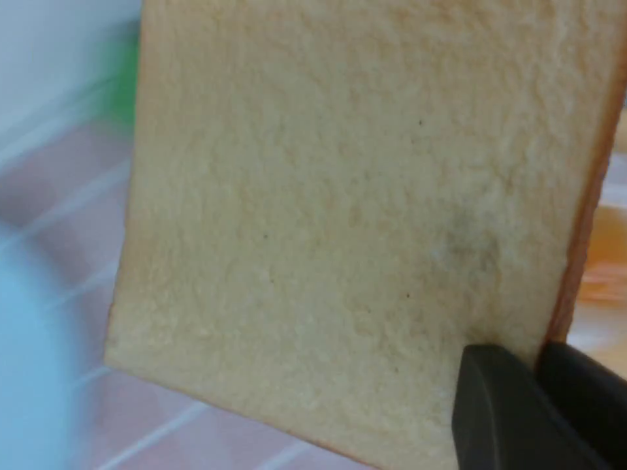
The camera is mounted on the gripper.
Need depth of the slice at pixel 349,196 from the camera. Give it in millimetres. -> 119
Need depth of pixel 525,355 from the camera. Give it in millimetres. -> 110
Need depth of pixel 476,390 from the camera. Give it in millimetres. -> 103
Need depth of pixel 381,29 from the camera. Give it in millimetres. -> 115
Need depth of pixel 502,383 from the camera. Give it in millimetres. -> 100
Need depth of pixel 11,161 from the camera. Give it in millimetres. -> 302
